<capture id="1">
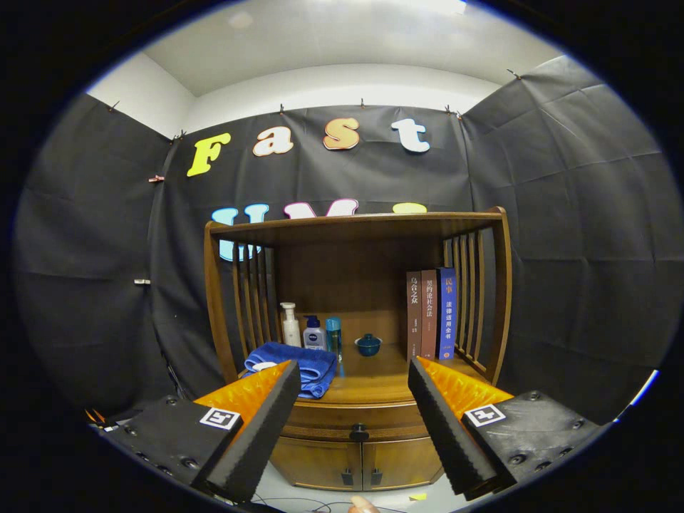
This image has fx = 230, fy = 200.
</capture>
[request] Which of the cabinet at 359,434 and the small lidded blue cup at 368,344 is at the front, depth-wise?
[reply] the cabinet
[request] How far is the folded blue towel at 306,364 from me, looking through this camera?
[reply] 43.1 cm
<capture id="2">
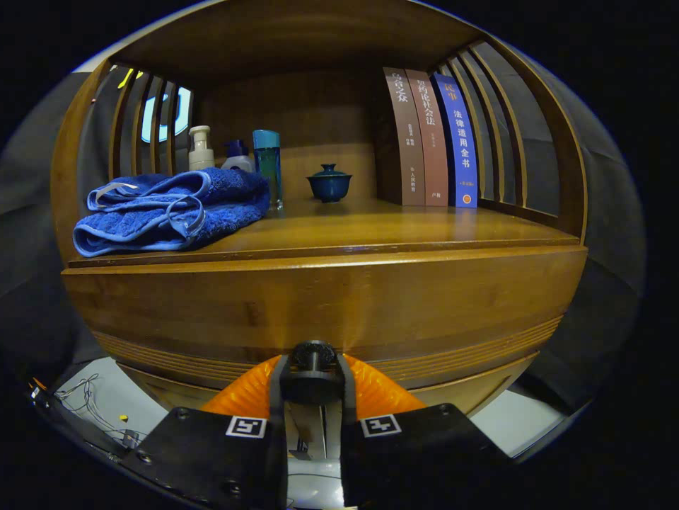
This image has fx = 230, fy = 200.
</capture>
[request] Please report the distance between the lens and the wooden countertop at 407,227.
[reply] 16.5 cm
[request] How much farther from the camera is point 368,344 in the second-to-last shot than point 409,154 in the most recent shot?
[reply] 28.9 cm
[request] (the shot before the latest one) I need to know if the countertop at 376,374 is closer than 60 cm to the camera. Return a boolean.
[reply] true
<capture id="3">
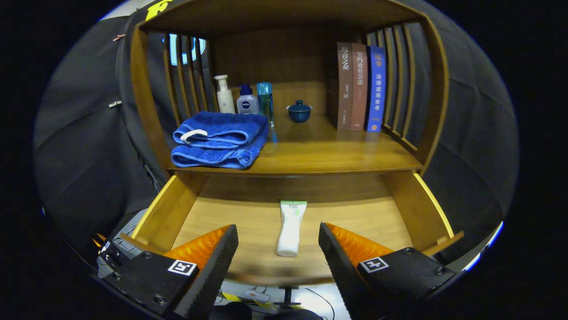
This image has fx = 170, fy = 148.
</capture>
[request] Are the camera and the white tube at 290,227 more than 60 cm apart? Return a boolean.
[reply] false
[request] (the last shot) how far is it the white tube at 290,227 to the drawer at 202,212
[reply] 20.1 cm
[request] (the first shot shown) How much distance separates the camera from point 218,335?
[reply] 36.8 cm
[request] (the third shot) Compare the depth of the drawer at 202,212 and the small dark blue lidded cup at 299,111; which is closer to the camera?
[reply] the drawer
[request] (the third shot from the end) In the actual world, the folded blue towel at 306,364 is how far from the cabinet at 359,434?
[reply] 20.3 cm
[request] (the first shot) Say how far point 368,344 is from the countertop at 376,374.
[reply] 11.1 cm
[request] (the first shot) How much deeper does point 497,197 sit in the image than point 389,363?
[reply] 42.1 cm
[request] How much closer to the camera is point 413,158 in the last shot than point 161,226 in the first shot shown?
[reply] 80.8 cm
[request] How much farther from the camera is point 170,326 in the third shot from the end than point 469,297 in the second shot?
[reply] 92.0 cm
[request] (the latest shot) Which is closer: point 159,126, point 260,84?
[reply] point 159,126
